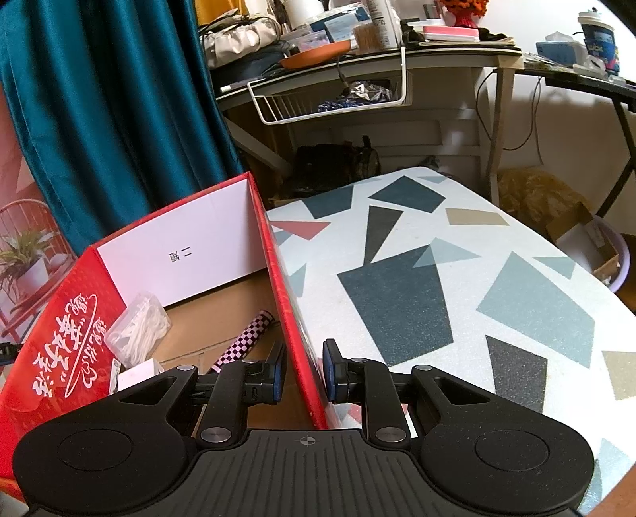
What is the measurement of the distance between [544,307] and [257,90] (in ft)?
2.217

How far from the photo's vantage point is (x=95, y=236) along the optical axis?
1.727 ft

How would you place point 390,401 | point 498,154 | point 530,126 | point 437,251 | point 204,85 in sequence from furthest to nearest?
point 530,126 → point 498,154 → point 204,85 → point 437,251 → point 390,401

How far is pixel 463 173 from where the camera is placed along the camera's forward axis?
96.7cm

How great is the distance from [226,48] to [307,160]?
0.481 m

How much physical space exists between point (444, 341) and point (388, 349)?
49 millimetres

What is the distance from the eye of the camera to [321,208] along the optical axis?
493 millimetres

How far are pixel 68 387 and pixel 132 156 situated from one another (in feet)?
1.562

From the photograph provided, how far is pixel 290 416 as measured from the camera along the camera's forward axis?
19.9 centimetres

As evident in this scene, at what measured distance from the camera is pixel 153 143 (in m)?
0.481

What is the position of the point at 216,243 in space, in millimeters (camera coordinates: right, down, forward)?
(-101, -40, 333)

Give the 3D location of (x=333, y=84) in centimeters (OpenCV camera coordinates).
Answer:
(6.7, -44.7, 58.3)

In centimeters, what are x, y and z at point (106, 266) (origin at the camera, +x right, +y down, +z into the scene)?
(-24.6, -1.4, 31.1)

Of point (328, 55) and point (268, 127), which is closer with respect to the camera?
point (328, 55)

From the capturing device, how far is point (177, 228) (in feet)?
1.037

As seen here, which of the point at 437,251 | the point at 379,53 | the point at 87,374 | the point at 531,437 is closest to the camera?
the point at 531,437

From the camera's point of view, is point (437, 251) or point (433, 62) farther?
point (433, 62)

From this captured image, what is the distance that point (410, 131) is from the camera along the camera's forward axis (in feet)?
3.127

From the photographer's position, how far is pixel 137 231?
1.003 feet

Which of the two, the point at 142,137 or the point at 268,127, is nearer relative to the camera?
the point at 142,137

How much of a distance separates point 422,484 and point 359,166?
0.974 m

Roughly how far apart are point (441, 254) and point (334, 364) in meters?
0.266

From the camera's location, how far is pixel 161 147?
0.488 m
